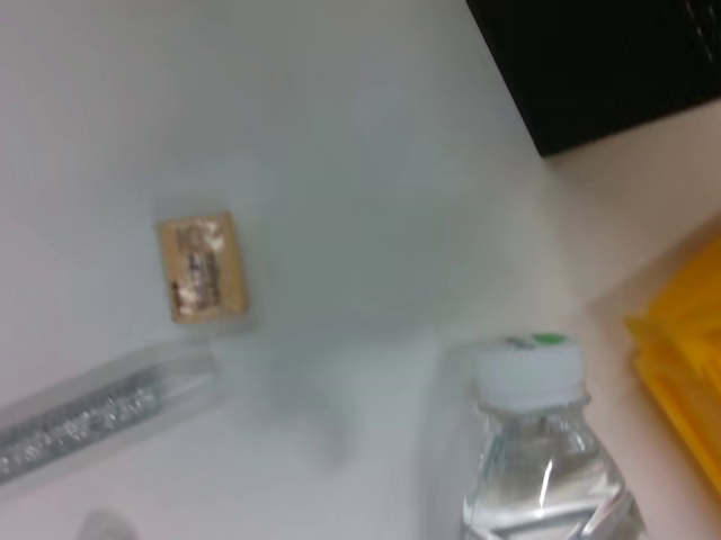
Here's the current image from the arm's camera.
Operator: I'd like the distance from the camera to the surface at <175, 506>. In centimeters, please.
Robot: 21.6
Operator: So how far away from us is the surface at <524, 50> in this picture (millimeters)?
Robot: 215
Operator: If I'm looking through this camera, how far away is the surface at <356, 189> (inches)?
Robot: 8.9
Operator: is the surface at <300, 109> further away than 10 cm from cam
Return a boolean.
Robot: true
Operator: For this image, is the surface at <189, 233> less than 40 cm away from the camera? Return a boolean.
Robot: true
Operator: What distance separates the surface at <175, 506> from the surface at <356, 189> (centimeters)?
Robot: 11.7
